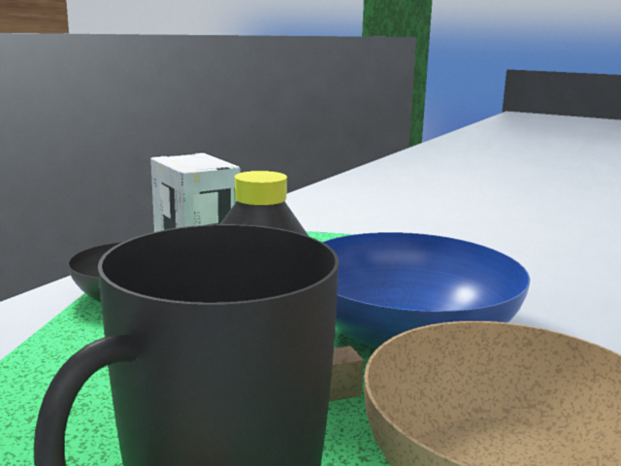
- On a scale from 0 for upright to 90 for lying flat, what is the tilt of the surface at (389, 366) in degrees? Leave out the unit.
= 12
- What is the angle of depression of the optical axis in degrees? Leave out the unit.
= 17
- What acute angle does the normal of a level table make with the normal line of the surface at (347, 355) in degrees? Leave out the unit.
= 1
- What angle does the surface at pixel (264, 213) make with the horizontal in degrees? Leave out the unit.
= 55
